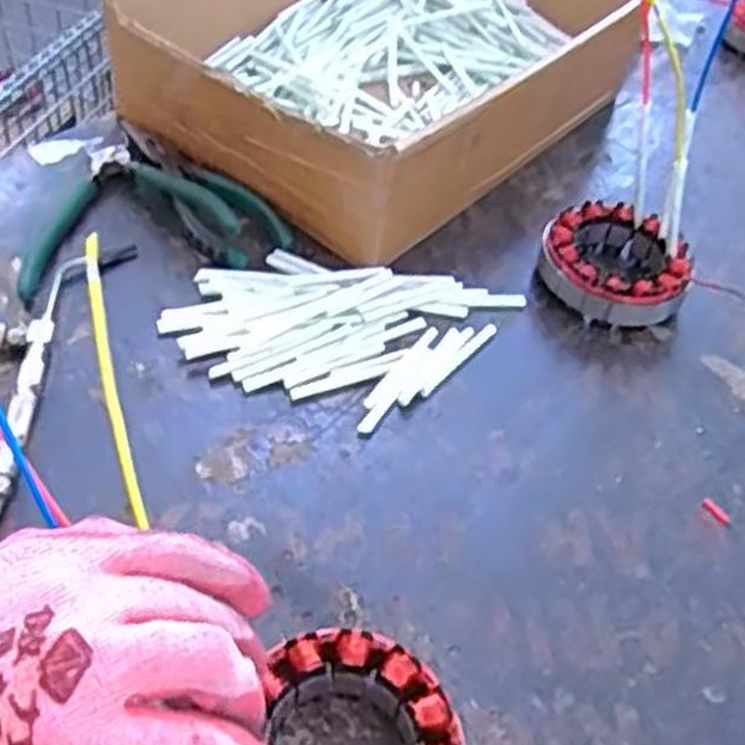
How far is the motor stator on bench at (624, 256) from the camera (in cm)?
56.0
